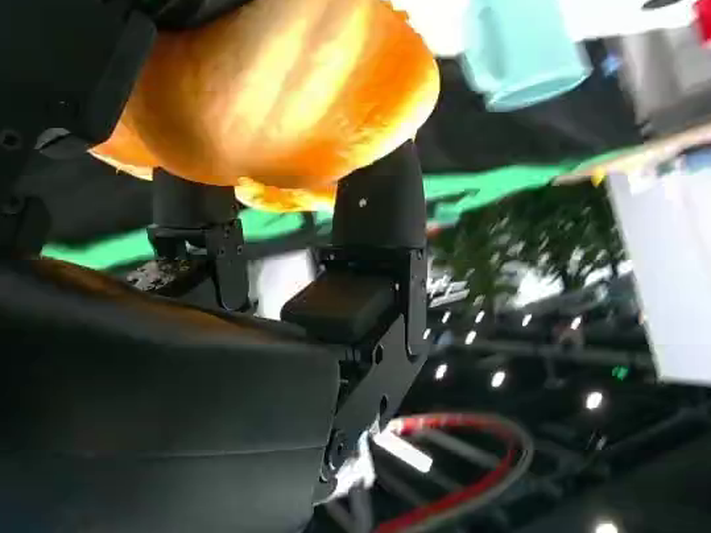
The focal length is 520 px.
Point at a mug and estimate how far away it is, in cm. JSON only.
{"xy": [523, 60], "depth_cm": 40.4}
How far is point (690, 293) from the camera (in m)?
2.287
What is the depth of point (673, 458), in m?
3.511
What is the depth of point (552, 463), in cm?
382.8
